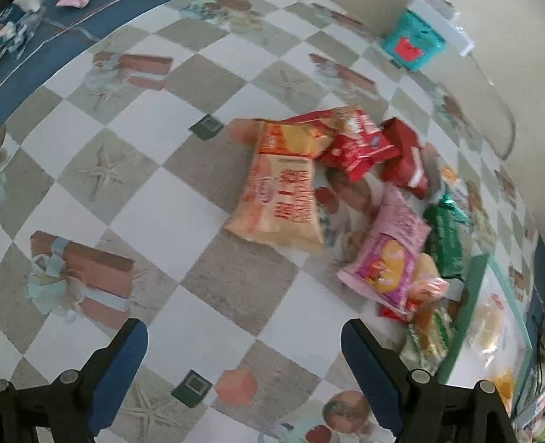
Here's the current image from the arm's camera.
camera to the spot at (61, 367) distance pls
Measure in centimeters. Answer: 12.4
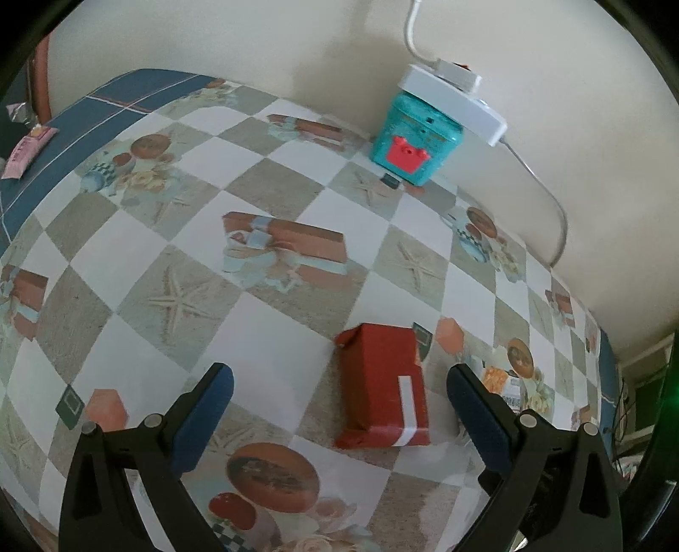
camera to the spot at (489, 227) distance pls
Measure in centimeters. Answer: 29.5
